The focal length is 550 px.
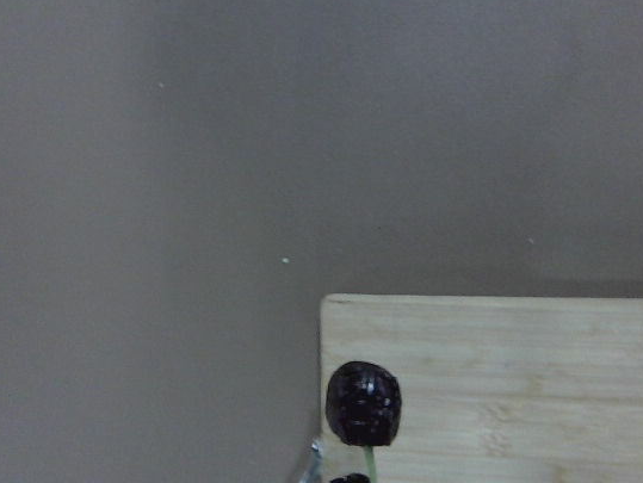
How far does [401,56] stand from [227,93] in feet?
0.275

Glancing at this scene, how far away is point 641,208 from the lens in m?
0.237

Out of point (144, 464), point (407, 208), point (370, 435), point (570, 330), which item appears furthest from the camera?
point (144, 464)

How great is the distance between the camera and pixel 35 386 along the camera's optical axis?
0.281m

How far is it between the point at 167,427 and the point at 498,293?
16.9 centimetres

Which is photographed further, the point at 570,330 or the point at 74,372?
the point at 74,372

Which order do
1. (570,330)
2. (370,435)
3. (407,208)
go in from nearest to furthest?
(370,435), (570,330), (407,208)

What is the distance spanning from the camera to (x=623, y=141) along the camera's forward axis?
0.238m

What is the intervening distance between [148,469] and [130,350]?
0.058m

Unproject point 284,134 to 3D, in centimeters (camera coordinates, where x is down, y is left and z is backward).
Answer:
(-5.1, 1.7, -25.9)

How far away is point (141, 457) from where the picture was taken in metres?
0.273

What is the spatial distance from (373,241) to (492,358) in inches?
2.83

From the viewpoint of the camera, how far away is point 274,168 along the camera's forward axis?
260mm

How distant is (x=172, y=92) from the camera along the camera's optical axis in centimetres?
26.6

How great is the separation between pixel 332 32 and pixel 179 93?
79 millimetres

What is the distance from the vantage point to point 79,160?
0.274 metres

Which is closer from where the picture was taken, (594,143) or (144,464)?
(594,143)

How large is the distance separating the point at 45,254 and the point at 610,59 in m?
0.281

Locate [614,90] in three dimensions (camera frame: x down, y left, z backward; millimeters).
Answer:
(-67, -129, -237)

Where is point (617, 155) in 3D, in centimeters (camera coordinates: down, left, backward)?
(-3.8, -13.0, -23.8)

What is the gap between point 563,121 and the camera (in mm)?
241

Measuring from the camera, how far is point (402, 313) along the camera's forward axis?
0.238 meters
